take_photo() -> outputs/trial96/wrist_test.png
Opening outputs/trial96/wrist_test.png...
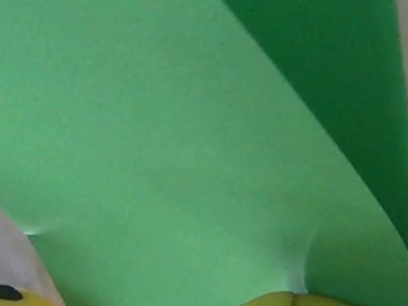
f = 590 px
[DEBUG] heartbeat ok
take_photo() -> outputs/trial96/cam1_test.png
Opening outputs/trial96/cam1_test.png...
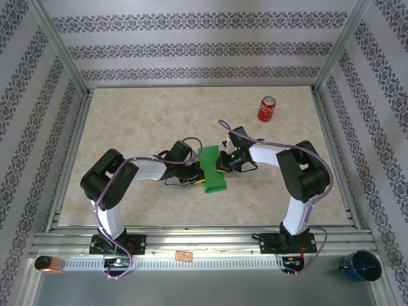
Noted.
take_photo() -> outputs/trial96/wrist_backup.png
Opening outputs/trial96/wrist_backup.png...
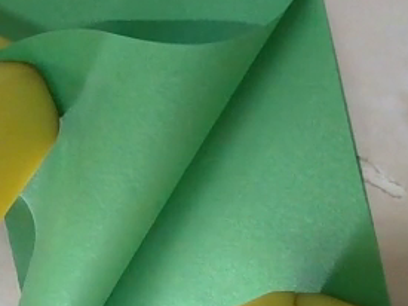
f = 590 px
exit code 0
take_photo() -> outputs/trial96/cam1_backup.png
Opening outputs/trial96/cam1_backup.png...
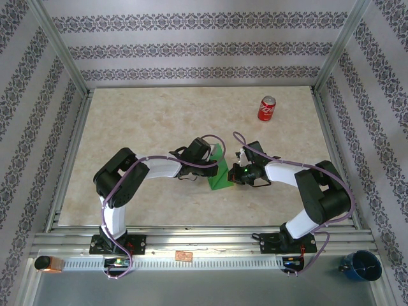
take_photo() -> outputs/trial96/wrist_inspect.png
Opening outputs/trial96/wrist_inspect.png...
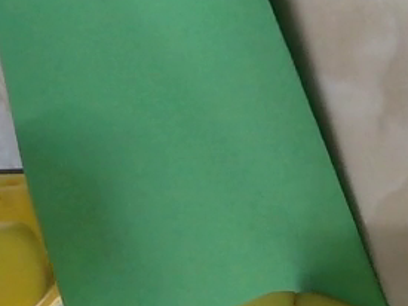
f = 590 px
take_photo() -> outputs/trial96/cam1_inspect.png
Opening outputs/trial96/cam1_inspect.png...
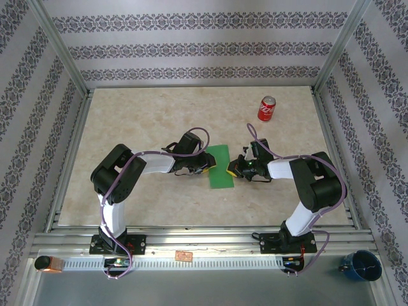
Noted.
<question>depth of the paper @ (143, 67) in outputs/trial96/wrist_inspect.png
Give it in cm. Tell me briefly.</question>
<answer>9.9 centimetres, roughly.</answer>
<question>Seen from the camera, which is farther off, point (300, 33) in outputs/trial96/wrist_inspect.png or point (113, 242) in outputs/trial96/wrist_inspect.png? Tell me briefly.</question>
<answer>It would be point (113, 242) in outputs/trial96/wrist_inspect.png.</answer>
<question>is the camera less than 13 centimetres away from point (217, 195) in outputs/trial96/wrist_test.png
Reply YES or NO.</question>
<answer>YES</answer>
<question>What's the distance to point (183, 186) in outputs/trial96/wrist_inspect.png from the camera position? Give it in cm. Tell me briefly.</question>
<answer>About 10.3 centimetres.</answer>
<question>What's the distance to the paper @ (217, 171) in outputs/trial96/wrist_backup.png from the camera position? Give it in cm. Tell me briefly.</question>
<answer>Close to 9.5 centimetres.</answer>
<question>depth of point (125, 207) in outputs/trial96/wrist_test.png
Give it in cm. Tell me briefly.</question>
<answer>It's 11.2 centimetres away.</answer>
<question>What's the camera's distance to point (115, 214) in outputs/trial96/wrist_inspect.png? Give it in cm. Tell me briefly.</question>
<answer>I'd estimate 12.4 centimetres.</answer>
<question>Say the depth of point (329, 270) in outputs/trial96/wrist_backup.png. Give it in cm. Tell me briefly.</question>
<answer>Roughly 8.7 centimetres.</answer>
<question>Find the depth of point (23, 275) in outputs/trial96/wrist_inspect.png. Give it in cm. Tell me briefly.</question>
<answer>Estimated at 12.5 centimetres.</answer>
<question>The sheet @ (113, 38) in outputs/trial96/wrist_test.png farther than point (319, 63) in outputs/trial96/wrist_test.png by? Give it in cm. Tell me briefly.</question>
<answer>2.0 centimetres more distance.</answer>
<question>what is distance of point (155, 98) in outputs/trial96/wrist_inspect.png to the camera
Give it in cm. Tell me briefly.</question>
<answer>About 10.0 centimetres from the camera.</answer>
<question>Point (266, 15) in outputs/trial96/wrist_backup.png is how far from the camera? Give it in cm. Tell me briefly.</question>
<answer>Somewhere near 7.9 centimetres.</answer>
